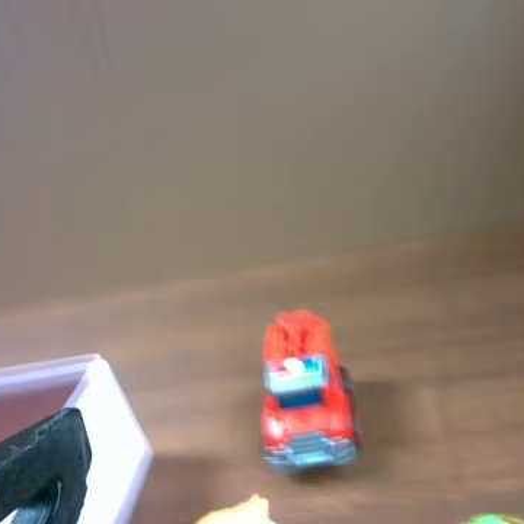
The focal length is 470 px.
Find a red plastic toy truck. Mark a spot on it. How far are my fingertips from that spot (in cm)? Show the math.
Where the fingertips would meet: at (325, 433), depth ≈ 9.5 cm
Red plastic toy truck: at (309, 424), depth ≈ 30.2 cm
Forward = object depth - fingertip depth = 30.2 - 9.5 = 20.7 cm
Right of the fingertips ≈ -1.1 cm
Down from the fingertips ≈ 7.0 cm
Total distance = √(forward² + right² + down²) = √(20.7² + (-1.1)² + 7.0²) = 21.9 cm
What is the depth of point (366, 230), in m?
0.62
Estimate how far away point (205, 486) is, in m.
0.33
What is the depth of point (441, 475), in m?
0.30
